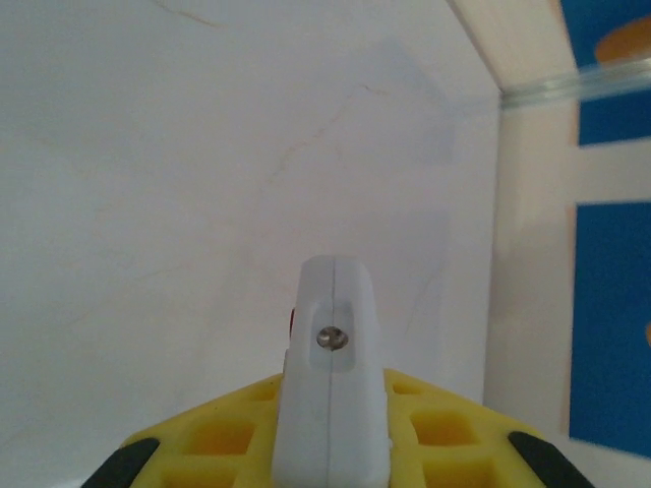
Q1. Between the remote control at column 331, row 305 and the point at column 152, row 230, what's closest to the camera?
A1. The remote control at column 331, row 305 is nearer the lens.

